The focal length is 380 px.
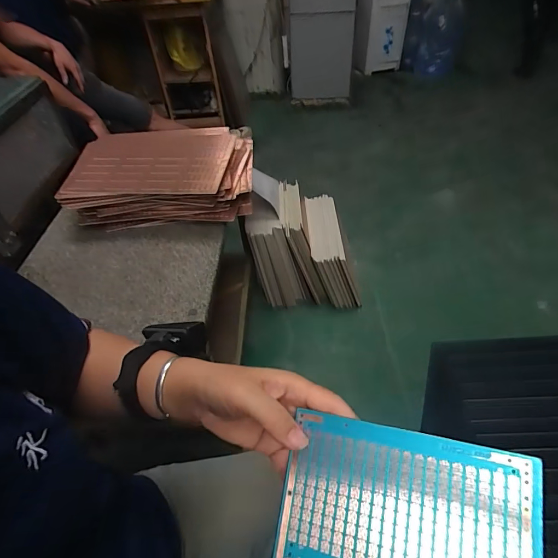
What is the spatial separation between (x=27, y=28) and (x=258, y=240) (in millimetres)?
1036

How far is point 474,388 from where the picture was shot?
1.398 feet

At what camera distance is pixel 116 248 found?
0.791 m

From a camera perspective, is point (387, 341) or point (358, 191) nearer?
point (387, 341)

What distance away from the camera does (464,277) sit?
1454mm

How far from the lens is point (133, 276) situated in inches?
28.83

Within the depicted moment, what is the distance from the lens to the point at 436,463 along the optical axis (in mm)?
243

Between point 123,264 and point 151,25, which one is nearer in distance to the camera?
point 123,264

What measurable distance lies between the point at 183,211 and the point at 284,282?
1.589ft

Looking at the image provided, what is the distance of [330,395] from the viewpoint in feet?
0.940

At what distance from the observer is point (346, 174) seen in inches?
72.23

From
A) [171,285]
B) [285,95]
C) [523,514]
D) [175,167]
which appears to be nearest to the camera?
[523,514]

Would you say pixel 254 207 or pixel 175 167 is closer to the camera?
pixel 175 167

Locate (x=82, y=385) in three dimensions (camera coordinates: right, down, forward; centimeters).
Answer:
(-18.2, 9.9, 35.0)

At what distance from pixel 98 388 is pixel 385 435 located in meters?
0.262

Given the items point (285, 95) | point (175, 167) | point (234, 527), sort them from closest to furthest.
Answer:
1. point (234, 527)
2. point (175, 167)
3. point (285, 95)

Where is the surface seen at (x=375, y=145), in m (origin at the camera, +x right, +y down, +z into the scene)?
(0.499, -0.695, 1.956)

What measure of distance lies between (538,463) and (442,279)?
1.313 meters

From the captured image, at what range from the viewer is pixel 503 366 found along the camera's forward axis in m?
0.440

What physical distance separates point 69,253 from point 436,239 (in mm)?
1280

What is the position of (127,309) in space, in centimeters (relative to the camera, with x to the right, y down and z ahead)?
(-27.0, 5.5, 67.0)

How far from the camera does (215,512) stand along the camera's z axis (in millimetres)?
481

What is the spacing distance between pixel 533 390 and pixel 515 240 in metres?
1.203
